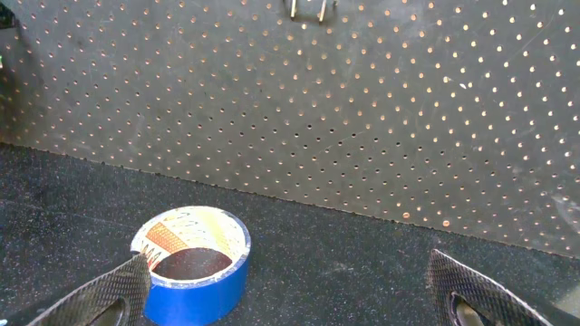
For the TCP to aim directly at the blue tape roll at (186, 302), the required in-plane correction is seven centimetres left and eleven centimetres down.
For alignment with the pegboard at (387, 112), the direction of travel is right.
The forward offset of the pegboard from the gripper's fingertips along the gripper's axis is twenty-four centimetres.
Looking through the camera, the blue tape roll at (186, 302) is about twenty-one centimetres away.
